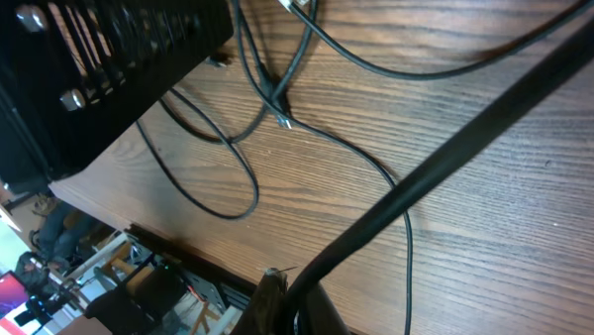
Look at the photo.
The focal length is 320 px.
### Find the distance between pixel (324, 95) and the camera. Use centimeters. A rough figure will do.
21 centimeters

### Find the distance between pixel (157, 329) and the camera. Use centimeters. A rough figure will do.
46 centimeters

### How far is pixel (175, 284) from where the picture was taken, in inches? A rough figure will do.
20 inches

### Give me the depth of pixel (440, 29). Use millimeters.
152 millimeters

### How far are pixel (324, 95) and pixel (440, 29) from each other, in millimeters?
79 millimeters

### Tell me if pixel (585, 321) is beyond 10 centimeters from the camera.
yes

